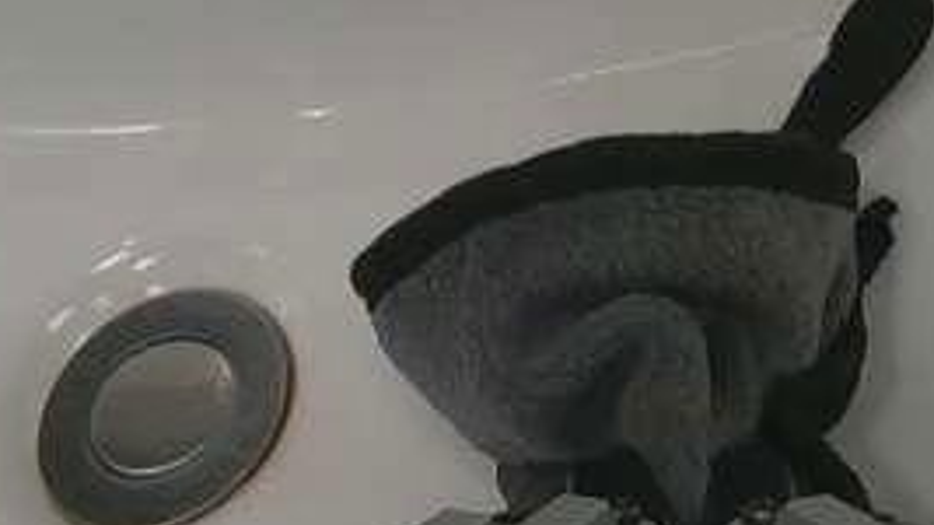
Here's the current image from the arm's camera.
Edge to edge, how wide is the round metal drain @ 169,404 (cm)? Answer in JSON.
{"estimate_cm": 5.8}
